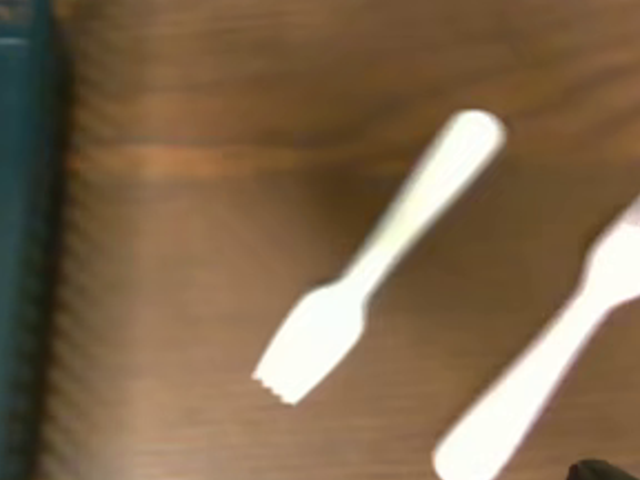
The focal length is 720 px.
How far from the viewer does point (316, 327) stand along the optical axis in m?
0.322

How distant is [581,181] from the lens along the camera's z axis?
1.151ft

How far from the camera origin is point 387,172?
344 millimetres

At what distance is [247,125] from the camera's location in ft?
1.126

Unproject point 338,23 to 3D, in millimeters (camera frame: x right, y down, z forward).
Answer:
(8, -107, 361)

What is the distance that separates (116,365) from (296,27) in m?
0.185

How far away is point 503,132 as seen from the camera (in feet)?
1.160

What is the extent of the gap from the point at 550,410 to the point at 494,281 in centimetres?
5.9

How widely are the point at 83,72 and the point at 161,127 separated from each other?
49 millimetres

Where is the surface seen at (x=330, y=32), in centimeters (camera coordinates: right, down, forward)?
(0.4, -10.2, 35.9)

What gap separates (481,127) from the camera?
1.156ft

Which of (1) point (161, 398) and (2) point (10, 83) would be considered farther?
(2) point (10, 83)

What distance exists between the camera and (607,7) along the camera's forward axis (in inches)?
14.76

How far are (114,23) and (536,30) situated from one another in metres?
0.207

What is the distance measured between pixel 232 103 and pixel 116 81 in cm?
5.8

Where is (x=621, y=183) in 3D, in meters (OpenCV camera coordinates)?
(0.135, -0.026, 0.352)

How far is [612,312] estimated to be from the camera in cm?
33.7

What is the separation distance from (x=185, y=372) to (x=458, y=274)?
0.129 m

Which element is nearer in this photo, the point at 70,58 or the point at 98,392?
the point at 98,392

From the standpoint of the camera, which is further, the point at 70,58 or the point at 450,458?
the point at 70,58

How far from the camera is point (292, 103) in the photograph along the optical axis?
0.348m
